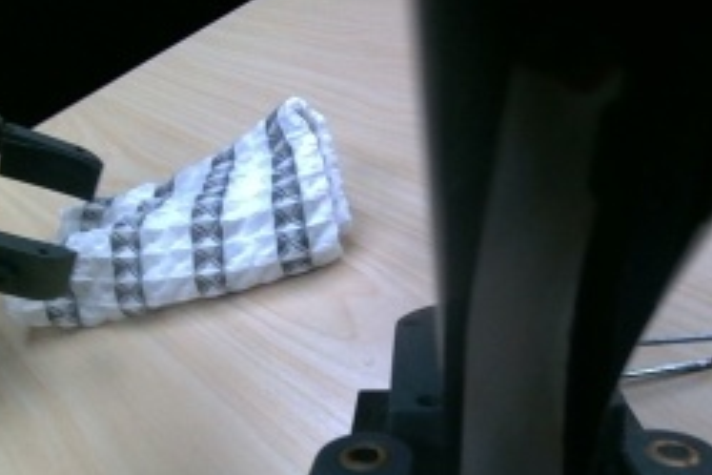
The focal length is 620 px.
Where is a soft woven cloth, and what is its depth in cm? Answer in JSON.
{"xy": [201, 236], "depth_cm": 25.3}
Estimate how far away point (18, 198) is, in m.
0.379
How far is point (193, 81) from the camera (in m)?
0.436
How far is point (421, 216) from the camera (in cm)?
27.1
